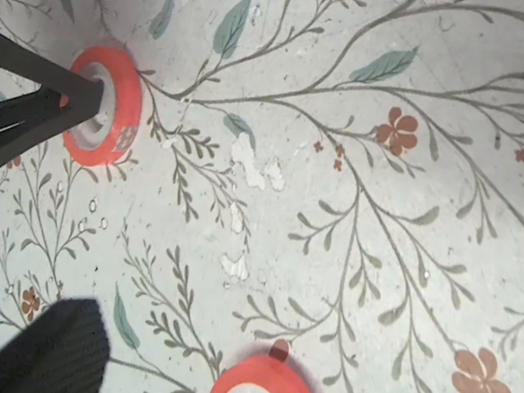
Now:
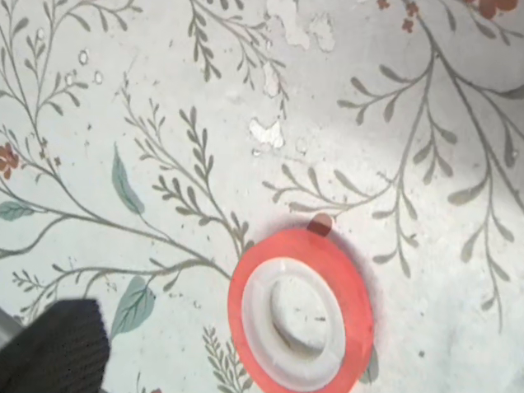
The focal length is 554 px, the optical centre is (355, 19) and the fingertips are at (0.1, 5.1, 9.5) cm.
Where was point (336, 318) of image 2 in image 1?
out of view
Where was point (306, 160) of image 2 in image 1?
[266, 289]
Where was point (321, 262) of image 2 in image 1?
[279, 386]
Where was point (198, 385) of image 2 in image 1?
out of view
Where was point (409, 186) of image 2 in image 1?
[347, 309]
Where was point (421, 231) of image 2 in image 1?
[359, 351]
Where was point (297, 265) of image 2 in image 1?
[258, 391]
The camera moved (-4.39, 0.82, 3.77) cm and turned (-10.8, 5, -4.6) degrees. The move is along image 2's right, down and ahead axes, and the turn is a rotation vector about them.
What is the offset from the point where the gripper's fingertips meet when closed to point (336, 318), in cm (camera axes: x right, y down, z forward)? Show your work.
Match in image 1: out of view, so can't triangulate
Depth by eye ~ 17.6 cm
Right of the camera ~ -0.6 cm
Down from the camera ~ 8.9 cm
Offset = (right, down, depth) - fingertips = (-0.6, 8.9, 17.6) - (0.1, 5.1, 9.5) = (-0.7, 3.8, 8.1) cm
Between the fingers? no
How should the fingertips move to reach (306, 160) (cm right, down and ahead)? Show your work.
Match in image 1: (266, 289)
Lens distortion: small
Corrected for the turn = (266, 289) rotated by (10.8, -5, 4.6) degrees = (207, 164)
Parallax in x = 207 - 306 = -99 px
Pixels from centre = 207 - 355 = -148 px
Depth = (focal length * move right - pixels from centre * move ahead) / parallax = (554 * (-4.39) - (-148) * 3.77) / (-99) = (-2432.06 - (-557.96)) / (-99) = -1874.1 / (-99) = 18.9 cm
Right of the camera ~ -1.7 cm
Down from the camera ~ 4.5 cm
Offset = (right, down, depth) - fingertips = (-1.7, 4.5, 18.9) - (0.1, 5.1, 9.5) = (-1.8, -0.6, 9.4) cm
Between the fingers? no
